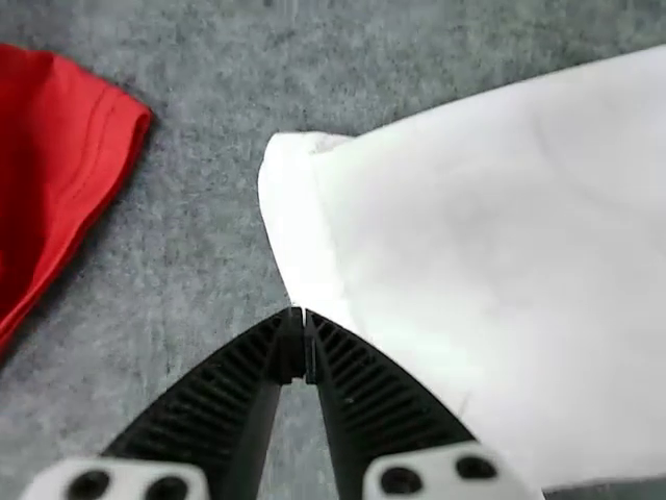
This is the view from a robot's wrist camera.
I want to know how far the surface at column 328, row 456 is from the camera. Approx. 183 mm
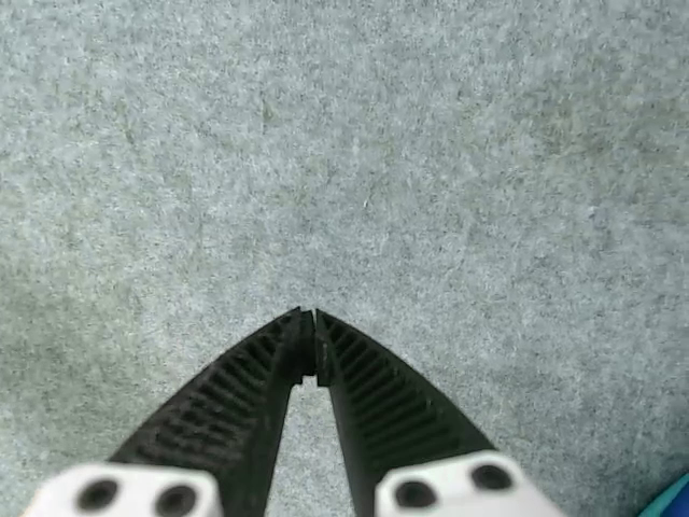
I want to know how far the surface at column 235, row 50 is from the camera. Approx. 242 mm
